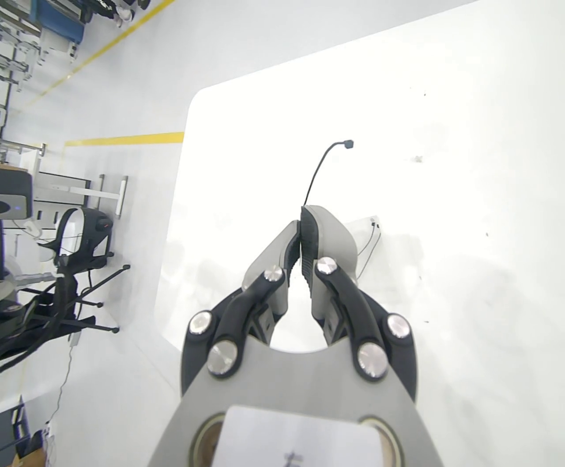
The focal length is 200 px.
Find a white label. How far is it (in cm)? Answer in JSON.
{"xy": [254, 437], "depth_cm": 4.6}
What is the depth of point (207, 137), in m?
0.458
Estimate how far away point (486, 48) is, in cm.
21.6
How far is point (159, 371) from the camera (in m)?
1.676
